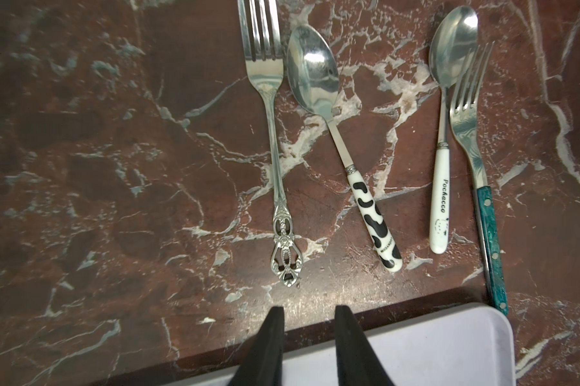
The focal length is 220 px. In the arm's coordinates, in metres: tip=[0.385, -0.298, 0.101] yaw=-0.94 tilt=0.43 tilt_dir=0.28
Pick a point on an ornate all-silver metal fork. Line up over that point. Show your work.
Ornate all-silver metal fork: at (263, 59)
Going straight down, the gripper lands at: (293, 253)
Offset right in the image ≈ -0.021 m
Offset up in the image ≈ 0.137 m
Image right, in the arm's axes = (cos(yaw), sin(yaw)) = (cos(-0.94), sin(-0.94)) = (0.590, -0.808)
Image up, in the arm's axes = (-sin(yaw), cos(yaw)) = (0.808, 0.590)
Move = offset right × image right + offset up × image up = -0.021 × (0.590, -0.808) + 0.137 × (0.808, 0.590) = (0.098, 0.098) m
Target = tip + move = (0.385, -0.298) + (0.098, 0.098) = (0.483, -0.200) m
Distance to move = √(0.098² + 0.098²) = 0.139 m
Already lined up (within 0.02 m)? 0.139 ≥ 0.02, so no
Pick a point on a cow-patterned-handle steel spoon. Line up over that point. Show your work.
Cow-patterned-handle steel spoon: at (312, 67)
Going straight down, the gripper lands at: (293, 253)
Offset right in the image ≈ 0.012 m
Offset up in the image ≈ 0.125 m
Image right, in the arm's axes = (cos(yaw), sin(yaw)) = (cos(-0.94), sin(-0.94)) = (0.590, -0.808)
Image up, in the arm's axes = (-sin(yaw), cos(yaw)) = (0.808, 0.590)
Move = offset right × image right + offset up × image up = 0.012 × (0.590, -0.808) + 0.125 × (0.808, 0.590) = (0.108, 0.064) m
Target = tip + move = (0.385, -0.298) + (0.108, 0.064) = (0.493, -0.234) m
Distance to move = √(0.108² + 0.064²) = 0.126 m
Already lined up (within 0.02 m)? 0.126 ≥ 0.02, so no
